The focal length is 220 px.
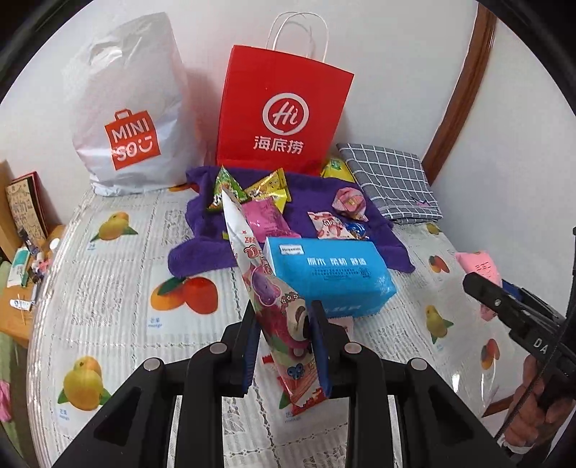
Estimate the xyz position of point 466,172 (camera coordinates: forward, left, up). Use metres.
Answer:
(0.515, -0.605, 0.259)

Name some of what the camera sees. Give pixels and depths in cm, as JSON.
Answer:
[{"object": "tall cartoon-printed snack pouch", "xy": [267, 287], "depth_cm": 10.7}, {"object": "folded grey checked cloth", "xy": [389, 179], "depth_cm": 52.3}, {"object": "purple towel", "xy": [208, 220], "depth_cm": 29.9}, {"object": "red paper bag", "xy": [284, 112], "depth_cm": 33.9}, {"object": "blue tissue pack", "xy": [331, 277], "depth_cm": 23.2}, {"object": "fruit-print cover", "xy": [108, 287], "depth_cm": 21.0}]

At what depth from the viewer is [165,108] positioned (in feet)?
0.81

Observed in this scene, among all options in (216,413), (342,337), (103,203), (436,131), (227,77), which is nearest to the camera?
(216,413)

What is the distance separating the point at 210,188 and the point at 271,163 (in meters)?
0.14

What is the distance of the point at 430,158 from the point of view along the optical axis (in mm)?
612

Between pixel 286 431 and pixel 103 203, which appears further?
pixel 103 203

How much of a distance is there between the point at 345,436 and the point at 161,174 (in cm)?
46.2

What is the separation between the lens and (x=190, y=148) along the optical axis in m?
0.34

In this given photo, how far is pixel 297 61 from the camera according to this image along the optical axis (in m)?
0.27

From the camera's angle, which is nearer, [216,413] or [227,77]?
[216,413]

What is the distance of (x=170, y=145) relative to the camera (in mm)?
297

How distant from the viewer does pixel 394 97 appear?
453mm

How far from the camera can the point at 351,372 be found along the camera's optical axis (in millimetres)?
69

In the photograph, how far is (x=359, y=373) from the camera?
0.06 meters

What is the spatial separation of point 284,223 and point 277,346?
21.0 cm

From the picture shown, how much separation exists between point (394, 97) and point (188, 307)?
678 millimetres

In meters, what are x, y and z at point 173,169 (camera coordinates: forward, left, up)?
(0.338, 0.195, 0.142)
